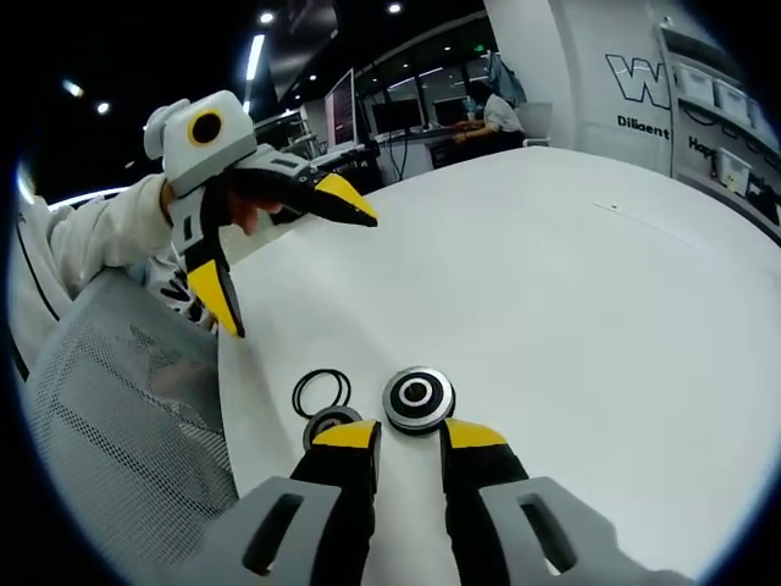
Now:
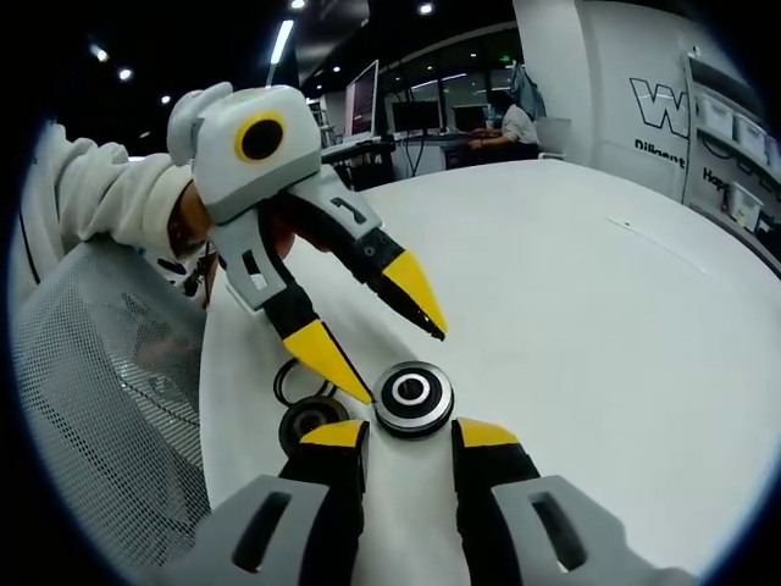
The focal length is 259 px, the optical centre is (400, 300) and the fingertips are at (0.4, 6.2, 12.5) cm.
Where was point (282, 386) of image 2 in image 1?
[300, 400]
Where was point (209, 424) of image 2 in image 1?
[235, 437]
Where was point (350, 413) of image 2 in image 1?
[363, 416]
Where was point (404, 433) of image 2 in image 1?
[413, 431]
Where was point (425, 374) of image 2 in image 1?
[427, 377]
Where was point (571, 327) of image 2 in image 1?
[562, 318]
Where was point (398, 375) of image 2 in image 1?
[404, 380]
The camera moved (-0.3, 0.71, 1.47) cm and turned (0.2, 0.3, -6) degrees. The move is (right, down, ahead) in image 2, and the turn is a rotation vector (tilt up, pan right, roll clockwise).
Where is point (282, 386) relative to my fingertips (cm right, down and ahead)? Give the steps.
In image 1: (300, 400)
Lens distortion: too large to triangulate
Estimated depth ≈ 15.9 cm
Right of the camera ≈ -8.2 cm
Down from the camera ≈ 5.9 cm
From the fingertips = (right, down, depth) − fingertips = (-8.2, 5.9, 15.9) − (0.4, 6.2, 12.5) = (-8.6, -0.3, 3.4) cm
Between the fingers? no
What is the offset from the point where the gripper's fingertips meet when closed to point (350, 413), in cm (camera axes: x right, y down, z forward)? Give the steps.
In image 1: (363, 416)
Lens distortion: small
With the camera's turn undone = (363, 416) rotated by (-0.2, -0.3, 6) degrees = (350, 413)
Parallax in x = 350 − 350 = 0 px, too small to triangulate
Estimated depth ≈ 13.9 cm
Right of the camera ≈ -2.9 cm
Down from the camera ≈ 6.6 cm
From the fingertips = (right, down, depth) − fingertips = (-2.9, 6.6, 13.9) − (0.4, 6.2, 12.5) = (-3.3, 0.4, 1.4) cm
Between the fingers? maybe
